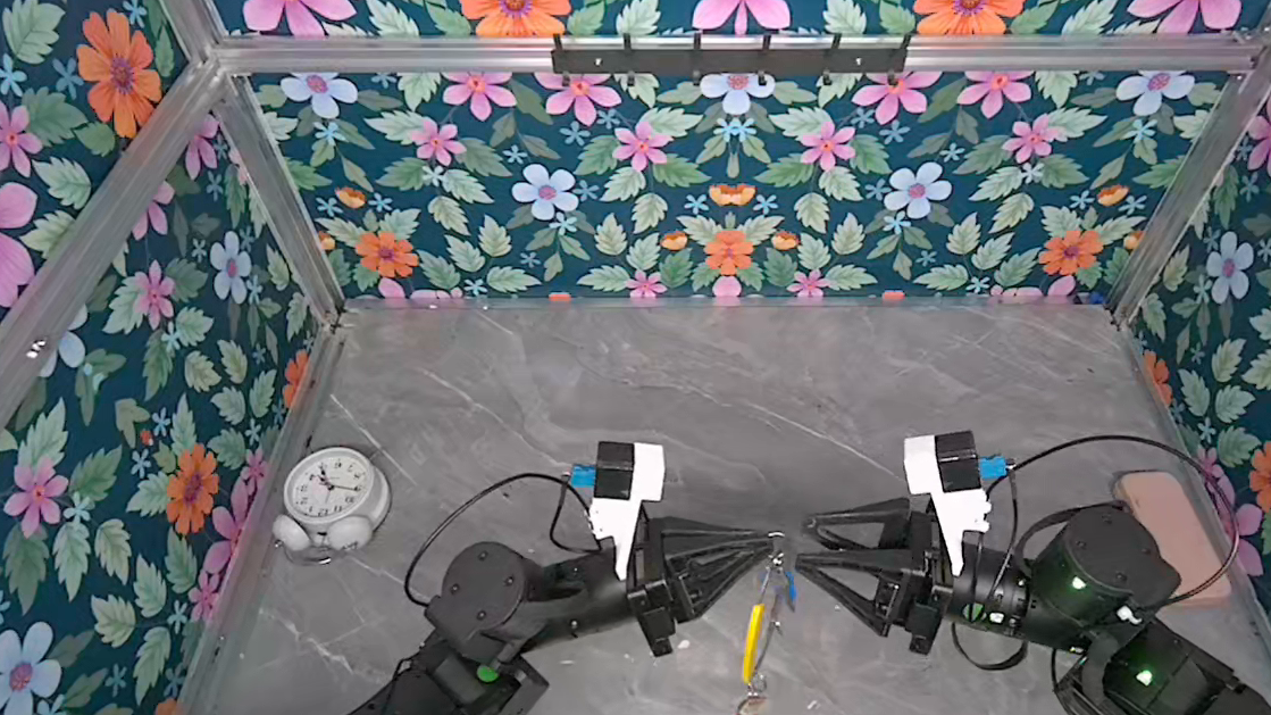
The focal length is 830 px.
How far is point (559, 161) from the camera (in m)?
1.085
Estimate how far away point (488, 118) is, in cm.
103.5
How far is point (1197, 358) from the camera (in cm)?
111.0
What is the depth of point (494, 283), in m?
1.243
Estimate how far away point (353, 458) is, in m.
1.007
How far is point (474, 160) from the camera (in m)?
1.081
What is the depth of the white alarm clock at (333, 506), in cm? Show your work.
Physical size ≈ 12.1 cm
Edges: (283, 488), (383, 523)
Size in the image = √((383 − 283)² + (523 − 488)²) = 106 px
Depth = focal length × physical size / size in the image = 830 × 12.1 / 106 = 94.7 cm
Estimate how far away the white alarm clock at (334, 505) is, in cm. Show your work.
Physical size ≈ 13.7 cm
Edges: (314, 561), (354, 449)
Size in the image = √((354 − 314)² + (561 − 449)²) = 119 px
Depth = focal length × physical size / size in the image = 830 × 13.7 / 119 = 95.6 cm
